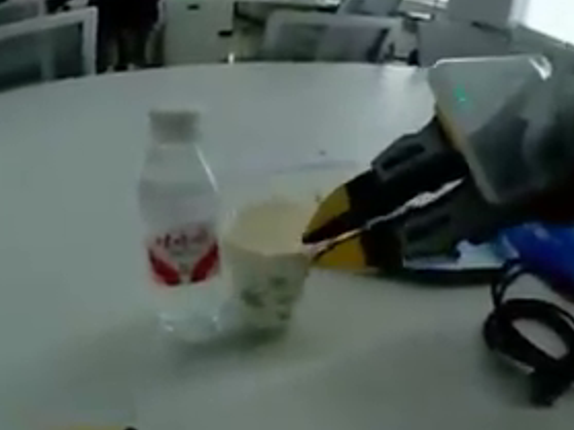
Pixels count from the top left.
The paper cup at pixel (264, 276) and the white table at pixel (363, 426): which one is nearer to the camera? white table
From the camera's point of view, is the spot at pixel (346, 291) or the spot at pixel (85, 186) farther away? spot at pixel (85, 186)
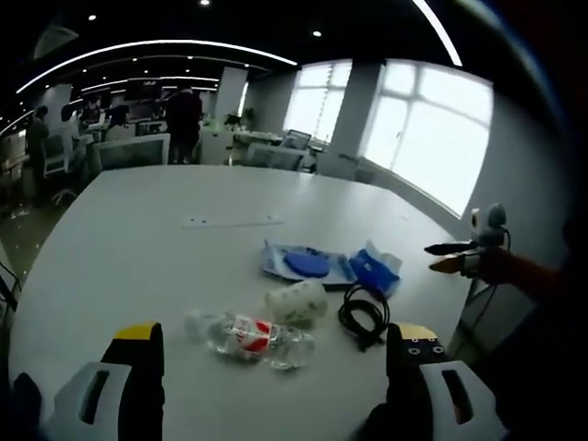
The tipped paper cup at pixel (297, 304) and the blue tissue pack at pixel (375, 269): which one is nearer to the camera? tipped paper cup
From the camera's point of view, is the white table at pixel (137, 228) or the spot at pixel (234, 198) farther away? spot at pixel (234, 198)
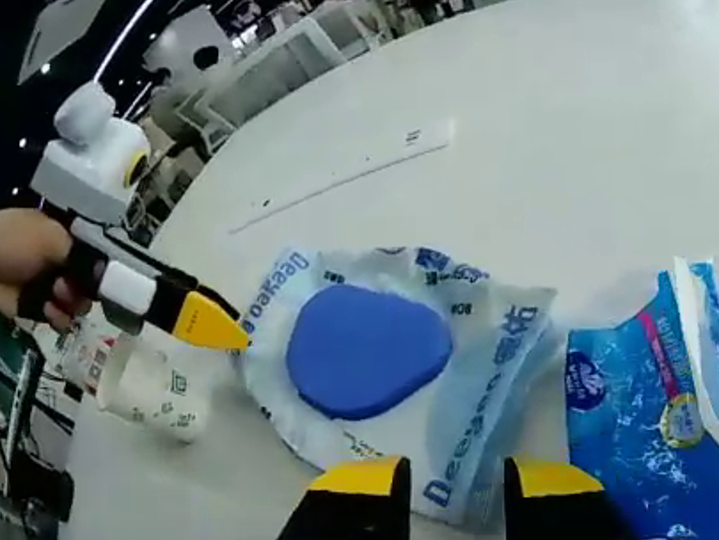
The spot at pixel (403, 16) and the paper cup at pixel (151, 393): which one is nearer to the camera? paper cup at pixel (151, 393)
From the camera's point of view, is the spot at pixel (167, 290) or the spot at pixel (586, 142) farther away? spot at pixel (586, 142)
